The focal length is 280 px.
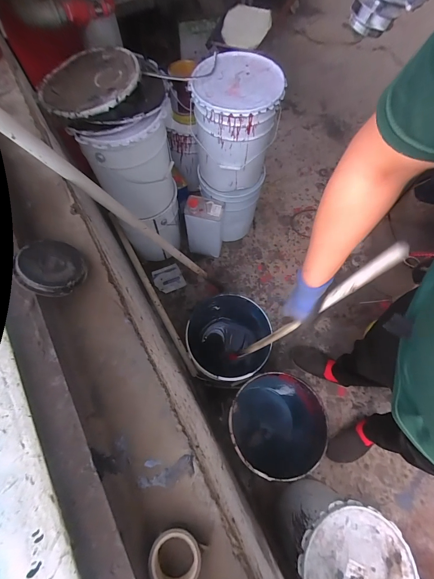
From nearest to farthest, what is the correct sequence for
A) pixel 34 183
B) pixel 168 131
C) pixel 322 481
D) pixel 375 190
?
pixel 375 190
pixel 34 183
pixel 322 481
pixel 168 131

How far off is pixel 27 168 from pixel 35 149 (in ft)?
0.229

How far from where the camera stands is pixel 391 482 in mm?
1079

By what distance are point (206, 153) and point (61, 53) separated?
522mm

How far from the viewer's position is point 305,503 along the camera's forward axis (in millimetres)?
878

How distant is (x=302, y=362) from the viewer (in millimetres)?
1254

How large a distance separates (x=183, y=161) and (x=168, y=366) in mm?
1065

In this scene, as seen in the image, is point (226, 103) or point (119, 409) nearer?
point (119, 409)

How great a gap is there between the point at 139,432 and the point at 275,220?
1.406 m

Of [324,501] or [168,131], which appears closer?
[324,501]

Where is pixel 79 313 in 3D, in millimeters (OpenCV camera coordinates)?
(-184, 32, 380)

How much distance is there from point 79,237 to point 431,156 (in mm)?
436

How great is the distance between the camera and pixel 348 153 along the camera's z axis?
368 millimetres

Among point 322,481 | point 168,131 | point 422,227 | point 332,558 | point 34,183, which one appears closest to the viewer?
point 34,183

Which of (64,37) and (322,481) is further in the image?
(322,481)

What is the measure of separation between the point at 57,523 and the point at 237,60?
1.200 m

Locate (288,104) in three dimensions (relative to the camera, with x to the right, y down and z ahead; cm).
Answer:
(47.1, -122.1, 187.4)

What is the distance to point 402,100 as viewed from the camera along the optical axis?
0.804ft

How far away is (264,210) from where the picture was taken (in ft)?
5.208

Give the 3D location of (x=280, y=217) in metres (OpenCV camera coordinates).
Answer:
(0.349, -0.396, 1.564)

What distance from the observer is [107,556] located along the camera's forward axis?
0.259 m

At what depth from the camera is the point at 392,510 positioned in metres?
1.042

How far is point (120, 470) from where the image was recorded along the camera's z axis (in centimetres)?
31.3
